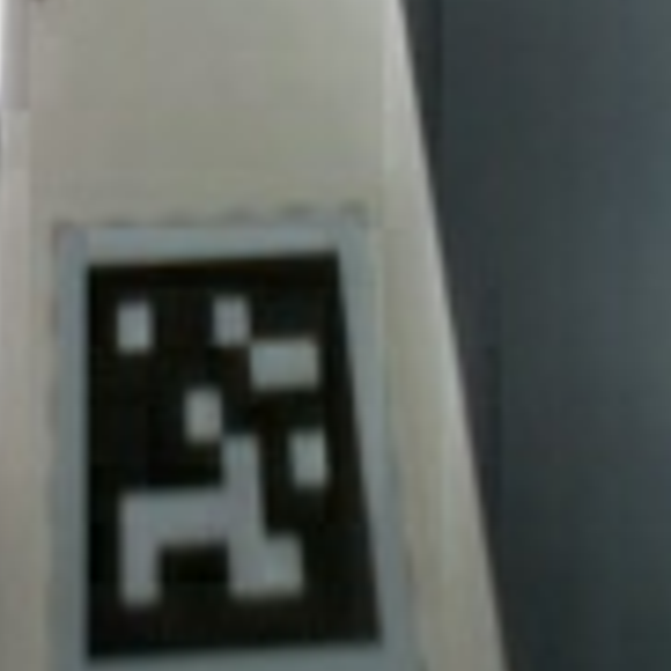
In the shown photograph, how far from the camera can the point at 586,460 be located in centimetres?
33.8

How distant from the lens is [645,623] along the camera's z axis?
0.39m

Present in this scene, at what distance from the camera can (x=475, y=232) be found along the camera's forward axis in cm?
28.4

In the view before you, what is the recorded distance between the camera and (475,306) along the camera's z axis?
29.8 cm

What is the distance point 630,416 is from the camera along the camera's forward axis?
13.01 inches

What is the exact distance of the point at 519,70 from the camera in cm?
26.1
